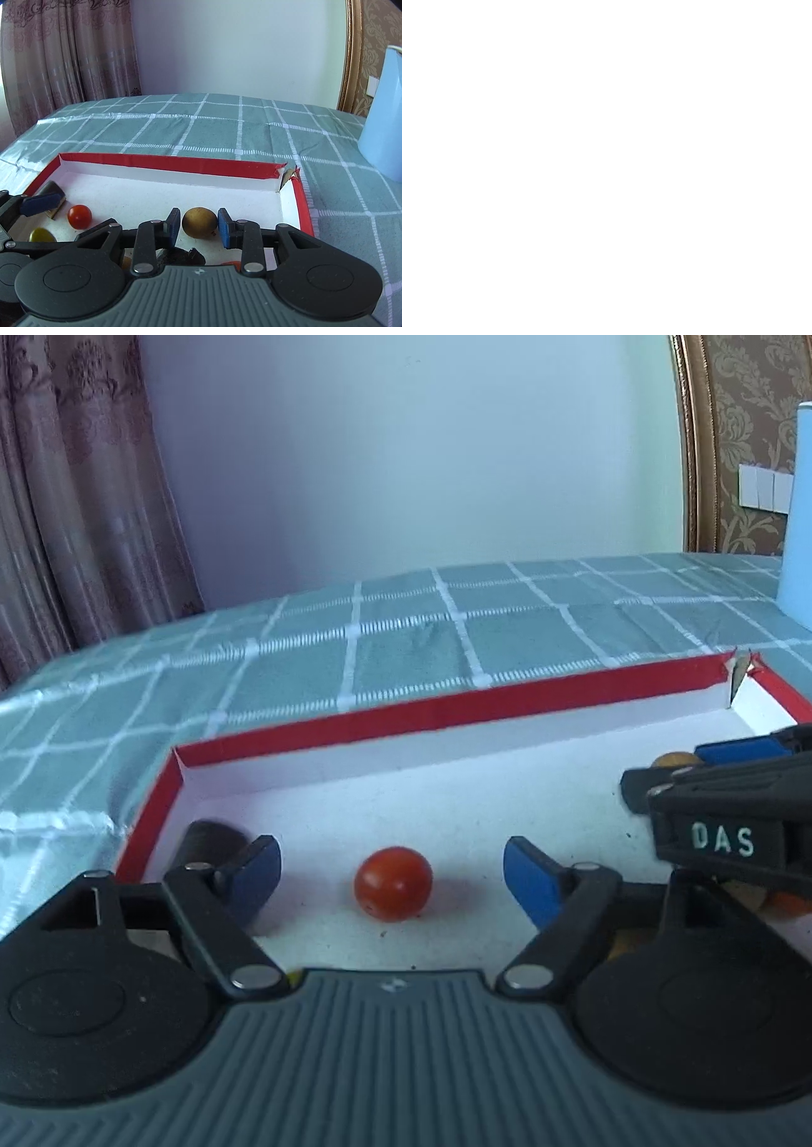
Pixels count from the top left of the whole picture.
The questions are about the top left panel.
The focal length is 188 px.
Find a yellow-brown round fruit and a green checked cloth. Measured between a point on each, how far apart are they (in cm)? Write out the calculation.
Yellow-brown round fruit: pixel (199, 222), depth: about 13.2 cm
Green checked cloth: pixel (214, 126), depth: about 33.8 cm
Offset across the image: about 11.9 cm
Depth offset = 33.8 - 13.2 = 20.6 cm
Total distance = sqrt(offset across the image^2 + depth offset^2) = sqrt(11.9^2 + 20.6^2) = 23.8 cm
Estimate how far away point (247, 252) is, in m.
0.067
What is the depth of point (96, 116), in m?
0.414
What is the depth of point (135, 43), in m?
1.004
